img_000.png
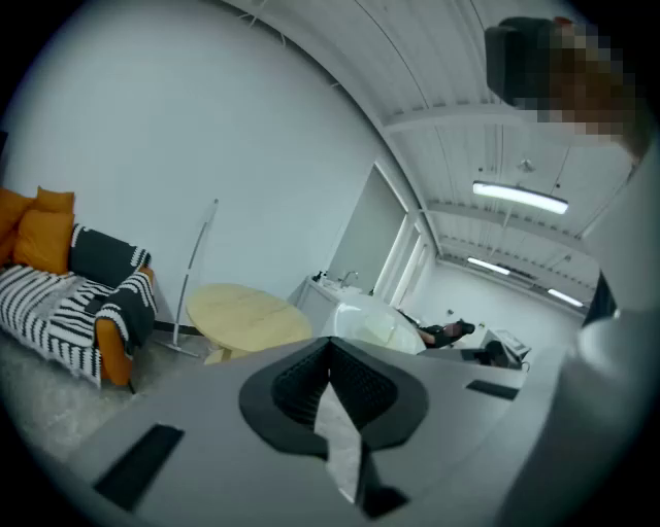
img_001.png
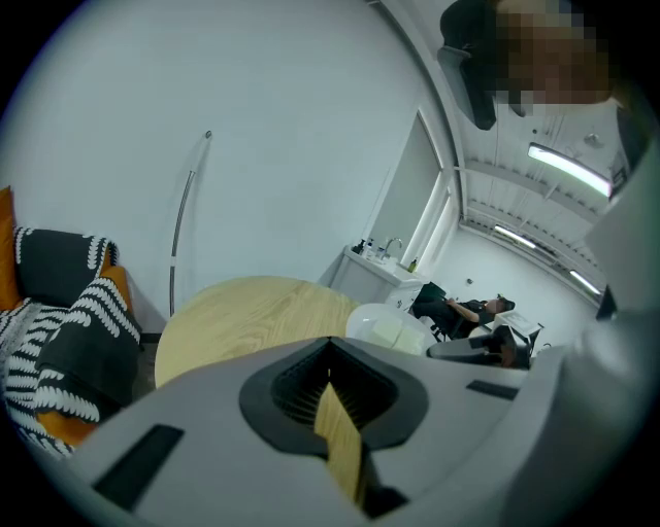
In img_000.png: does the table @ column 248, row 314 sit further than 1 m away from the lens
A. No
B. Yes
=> A
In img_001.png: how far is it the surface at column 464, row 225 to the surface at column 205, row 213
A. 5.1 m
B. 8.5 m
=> A
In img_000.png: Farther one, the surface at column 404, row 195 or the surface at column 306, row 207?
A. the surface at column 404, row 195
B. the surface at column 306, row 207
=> A
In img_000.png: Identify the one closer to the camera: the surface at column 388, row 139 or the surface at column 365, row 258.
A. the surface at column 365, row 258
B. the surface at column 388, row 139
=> B
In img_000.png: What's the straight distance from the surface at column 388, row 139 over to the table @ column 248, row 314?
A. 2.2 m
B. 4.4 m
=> A
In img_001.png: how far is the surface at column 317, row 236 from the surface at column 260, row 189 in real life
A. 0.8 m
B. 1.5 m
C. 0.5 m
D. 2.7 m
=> C
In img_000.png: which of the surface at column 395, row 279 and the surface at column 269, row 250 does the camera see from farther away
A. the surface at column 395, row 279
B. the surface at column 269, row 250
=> A
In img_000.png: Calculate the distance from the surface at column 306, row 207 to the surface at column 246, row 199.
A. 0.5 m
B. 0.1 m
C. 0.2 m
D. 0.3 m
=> A
